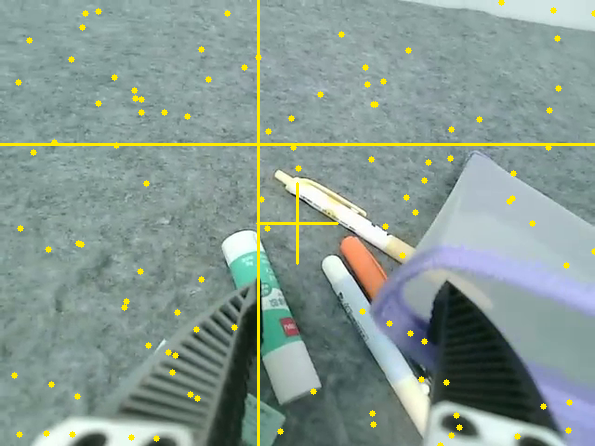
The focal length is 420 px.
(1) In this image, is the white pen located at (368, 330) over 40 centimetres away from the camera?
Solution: No
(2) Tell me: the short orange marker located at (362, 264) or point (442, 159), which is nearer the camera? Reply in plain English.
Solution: Closer: the short orange marker located at (362, 264)
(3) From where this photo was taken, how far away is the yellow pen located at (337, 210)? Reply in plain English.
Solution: 24.8 centimetres, roughly.
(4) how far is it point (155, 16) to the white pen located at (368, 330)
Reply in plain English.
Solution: The distance is about 27.7 centimetres.
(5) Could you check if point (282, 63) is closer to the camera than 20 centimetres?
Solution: No
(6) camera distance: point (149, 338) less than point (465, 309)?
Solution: No
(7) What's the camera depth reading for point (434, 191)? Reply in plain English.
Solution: Estimated at 28.4 centimetres.
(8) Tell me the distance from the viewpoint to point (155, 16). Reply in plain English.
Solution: It's about 31.9 centimetres away.
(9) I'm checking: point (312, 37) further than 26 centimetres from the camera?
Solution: Yes
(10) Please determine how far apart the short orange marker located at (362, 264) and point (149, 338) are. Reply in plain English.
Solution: I'd say 11.1 centimetres.
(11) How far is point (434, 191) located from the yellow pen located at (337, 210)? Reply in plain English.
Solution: Somewhere around 8.0 centimetres.
